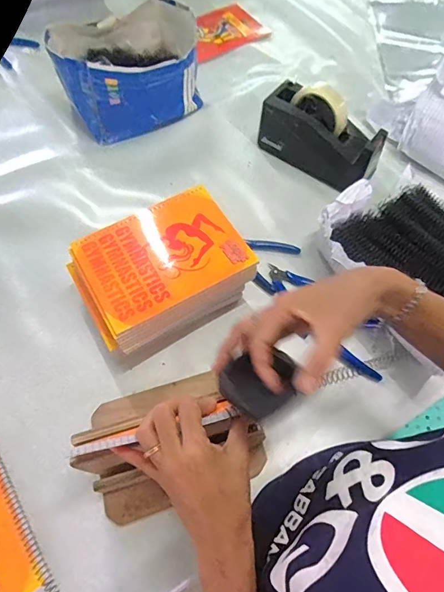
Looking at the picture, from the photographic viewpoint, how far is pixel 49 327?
0.539 m

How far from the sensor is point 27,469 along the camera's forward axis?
1.488 ft

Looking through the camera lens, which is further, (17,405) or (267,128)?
(267,128)

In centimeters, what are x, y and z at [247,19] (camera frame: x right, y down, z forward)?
(5.2, -57.8, 85.0)

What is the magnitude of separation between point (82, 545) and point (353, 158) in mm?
640

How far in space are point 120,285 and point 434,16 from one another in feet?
2.944

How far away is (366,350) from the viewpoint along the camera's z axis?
524 mm

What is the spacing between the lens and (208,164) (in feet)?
2.243

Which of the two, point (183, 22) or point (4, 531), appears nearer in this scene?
point (4, 531)

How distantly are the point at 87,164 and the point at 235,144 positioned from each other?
0.260 metres

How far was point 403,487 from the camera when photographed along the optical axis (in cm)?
26.4

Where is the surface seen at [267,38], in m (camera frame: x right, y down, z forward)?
(0.093, -0.524, 0.826)

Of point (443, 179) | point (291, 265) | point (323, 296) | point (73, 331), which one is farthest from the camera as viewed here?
point (443, 179)

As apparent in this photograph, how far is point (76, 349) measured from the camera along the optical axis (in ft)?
1.731

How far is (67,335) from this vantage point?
53.5 centimetres

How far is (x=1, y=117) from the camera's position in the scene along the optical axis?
71.4 cm

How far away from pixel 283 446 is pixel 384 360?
17.4 centimetres

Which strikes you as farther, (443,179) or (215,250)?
(443,179)

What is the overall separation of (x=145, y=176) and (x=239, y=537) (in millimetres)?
555

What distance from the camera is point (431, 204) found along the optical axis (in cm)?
63.6

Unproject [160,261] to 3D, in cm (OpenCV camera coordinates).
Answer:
(-7.7, -4.2, 49.2)

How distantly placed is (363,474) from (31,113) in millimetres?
775

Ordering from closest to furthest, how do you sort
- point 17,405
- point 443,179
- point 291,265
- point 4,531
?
point 4,531 → point 17,405 → point 291,265 → point 443,179
